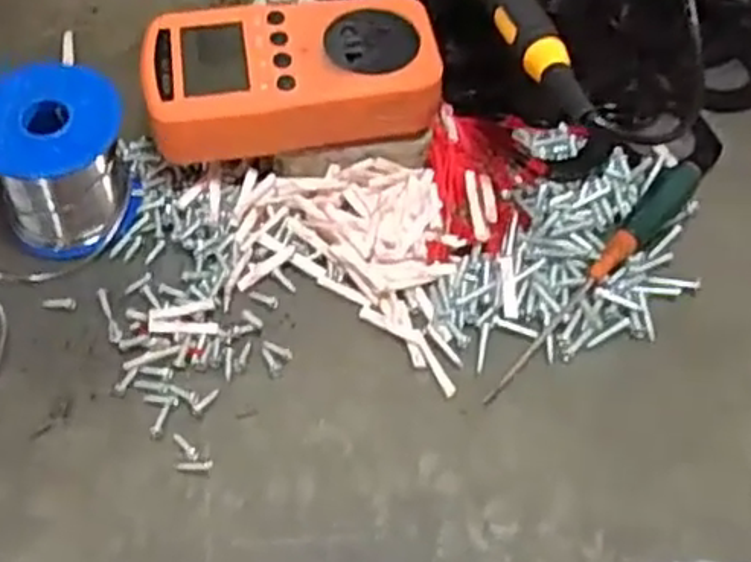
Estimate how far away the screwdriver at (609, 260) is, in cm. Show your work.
Opposite edges: (681, 162), (492, 402)
True span parallel to the image plane ≈ 13.2 cm
Span in the image = sqrt((681 - 492)^2 + (402 - 162)^2) = 305 px
Focal length ≈ 900 px
Distance = focal length * true span / span in the image = 900 * 13.2 / 305 = 39.0 cm
